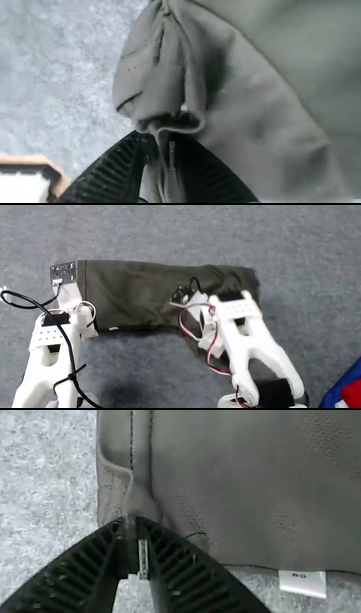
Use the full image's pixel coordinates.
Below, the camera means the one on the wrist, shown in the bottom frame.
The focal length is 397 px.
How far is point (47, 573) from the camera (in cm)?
9.8
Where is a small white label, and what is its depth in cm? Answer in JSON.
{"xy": [303, 581], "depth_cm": 14.5}
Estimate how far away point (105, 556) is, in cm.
10.7
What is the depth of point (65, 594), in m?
0.092
